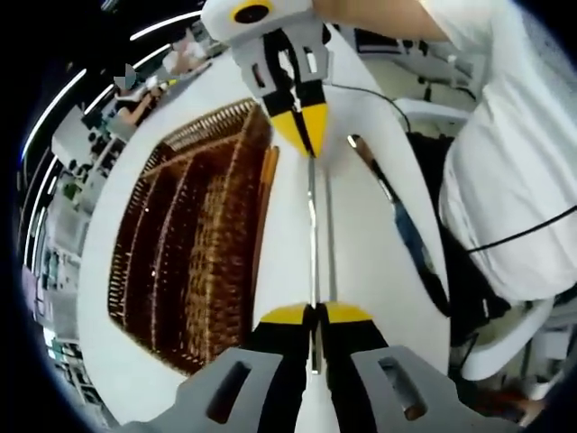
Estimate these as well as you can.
Q1. Give me the depth of the surface at (x=253, y=309).
A1. 16.0 centimetres.

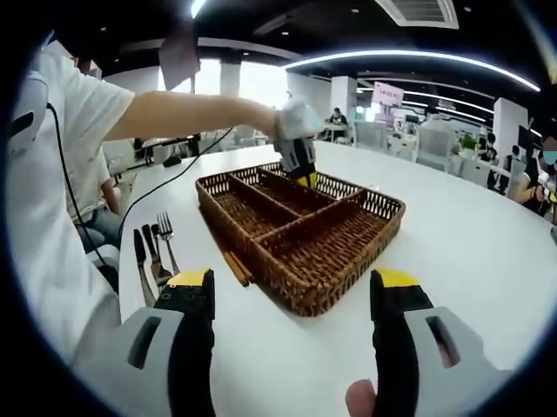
Q2. Give me the depth of the surface at (x=231, y=112).
A2. 30.0 centimetres.

